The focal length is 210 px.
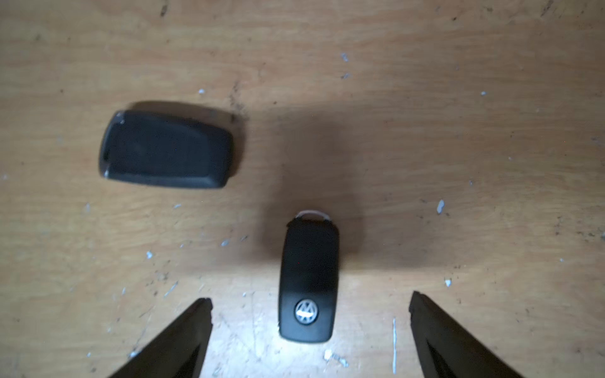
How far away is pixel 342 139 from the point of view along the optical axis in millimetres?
134

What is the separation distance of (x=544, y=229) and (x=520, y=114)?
0.071m

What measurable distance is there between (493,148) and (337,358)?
6.27 inches

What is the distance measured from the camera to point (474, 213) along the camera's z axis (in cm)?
13.4

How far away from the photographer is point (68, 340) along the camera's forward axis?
0.130 metres

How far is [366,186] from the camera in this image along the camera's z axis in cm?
13.4

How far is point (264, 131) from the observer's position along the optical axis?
133mm

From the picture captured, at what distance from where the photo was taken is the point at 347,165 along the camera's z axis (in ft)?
0.439

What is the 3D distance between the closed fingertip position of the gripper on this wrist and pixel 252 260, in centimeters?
5.1

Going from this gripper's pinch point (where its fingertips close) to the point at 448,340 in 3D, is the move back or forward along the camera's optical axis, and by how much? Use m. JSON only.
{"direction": "back", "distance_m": 0.021}

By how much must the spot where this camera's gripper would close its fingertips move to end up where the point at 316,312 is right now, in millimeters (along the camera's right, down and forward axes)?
(5, 14, 20)

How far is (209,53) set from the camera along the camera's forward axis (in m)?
0.134

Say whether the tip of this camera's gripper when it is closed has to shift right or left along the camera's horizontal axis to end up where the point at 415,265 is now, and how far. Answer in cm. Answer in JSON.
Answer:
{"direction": "right", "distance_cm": 6.8}

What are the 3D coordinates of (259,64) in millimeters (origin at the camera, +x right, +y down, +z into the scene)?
(-30, -73, 134)

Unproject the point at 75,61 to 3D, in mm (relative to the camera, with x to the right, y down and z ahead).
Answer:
(-146, -74, 133)

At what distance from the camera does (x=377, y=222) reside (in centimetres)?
13.3

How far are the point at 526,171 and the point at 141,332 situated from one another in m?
0.261

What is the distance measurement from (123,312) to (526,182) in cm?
26.6

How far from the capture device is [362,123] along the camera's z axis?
0.135 meters

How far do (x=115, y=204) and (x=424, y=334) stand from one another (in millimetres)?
181

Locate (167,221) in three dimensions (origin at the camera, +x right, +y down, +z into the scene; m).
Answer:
(-0.087, 0.020, 0.132)
